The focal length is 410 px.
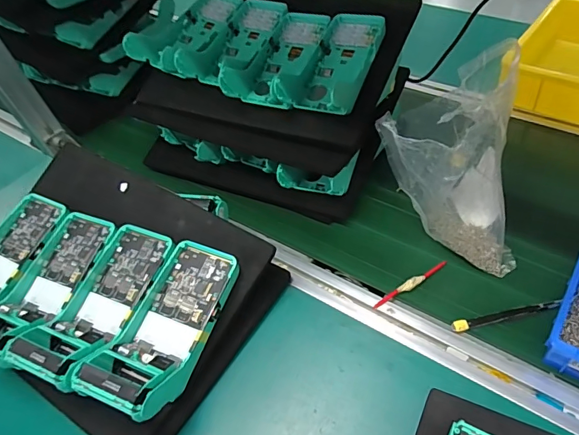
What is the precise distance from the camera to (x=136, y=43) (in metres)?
0.633

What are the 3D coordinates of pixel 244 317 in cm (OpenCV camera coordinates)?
(-4.6, 11.0, 45.8)

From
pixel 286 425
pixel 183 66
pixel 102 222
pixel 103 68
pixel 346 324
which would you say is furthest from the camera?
pixel 103 68

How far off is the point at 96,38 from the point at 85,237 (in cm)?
42.5

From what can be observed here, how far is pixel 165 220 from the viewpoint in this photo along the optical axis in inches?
20.14

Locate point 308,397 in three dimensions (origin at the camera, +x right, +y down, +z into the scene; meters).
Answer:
(0.021, 0.183, 0.411)

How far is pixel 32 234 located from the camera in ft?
1.824

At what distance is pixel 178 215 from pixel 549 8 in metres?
0.766

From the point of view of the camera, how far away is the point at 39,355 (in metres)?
0.401

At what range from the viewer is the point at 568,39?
74.2 cm

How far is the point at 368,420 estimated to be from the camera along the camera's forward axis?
1.256 feet

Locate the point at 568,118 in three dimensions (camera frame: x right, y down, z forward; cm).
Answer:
(43.6, -15.5, 60.5)

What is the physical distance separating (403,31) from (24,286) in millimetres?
552

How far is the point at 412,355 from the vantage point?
1.370 feet

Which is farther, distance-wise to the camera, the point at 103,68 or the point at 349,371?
the point at 103,68

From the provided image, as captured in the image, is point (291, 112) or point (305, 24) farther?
point (305, 24)

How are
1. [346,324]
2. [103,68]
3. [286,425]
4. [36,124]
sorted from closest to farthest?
1. [286,425]
2. [346,324]
3. [36,124]
4. [103,68]

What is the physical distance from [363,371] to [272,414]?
0.101 metres

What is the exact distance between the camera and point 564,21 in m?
0.741

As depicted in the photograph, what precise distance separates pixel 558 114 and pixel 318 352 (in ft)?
1.722

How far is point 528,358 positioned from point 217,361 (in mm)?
326

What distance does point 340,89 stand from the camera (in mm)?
494

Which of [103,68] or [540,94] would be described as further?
[103,68]
